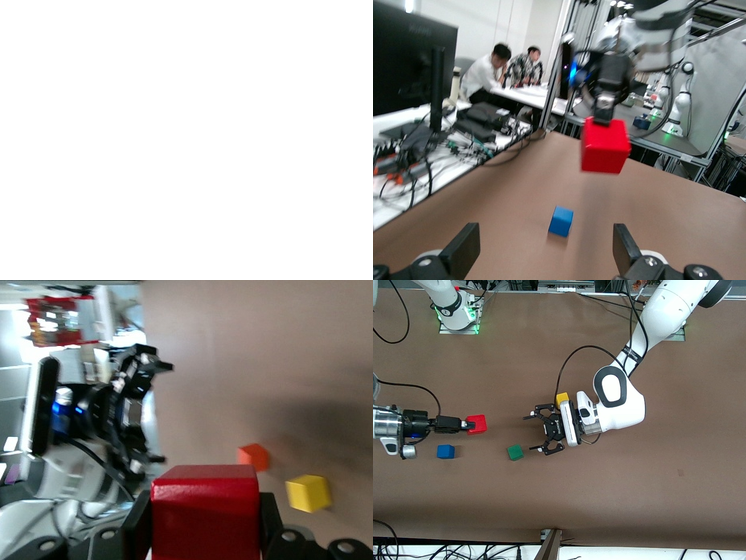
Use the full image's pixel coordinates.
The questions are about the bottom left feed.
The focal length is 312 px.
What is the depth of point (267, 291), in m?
0.62
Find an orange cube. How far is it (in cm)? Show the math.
Pixel: (253, 458)
Edge pixels: (237, 457), (270, 457)
Size in the image = 270 - 237 = 33 px
True size ≈ 7.6 cm
Depth = focal length × true size / size in the image = 312 × 7.6 / 33 = 71.9 cm
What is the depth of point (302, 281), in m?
0.53
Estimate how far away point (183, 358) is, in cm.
110.1
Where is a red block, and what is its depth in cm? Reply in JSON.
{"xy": [205, 523], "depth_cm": 13.9}
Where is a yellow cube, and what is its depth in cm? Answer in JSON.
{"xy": [308, 492], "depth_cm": 54.3}
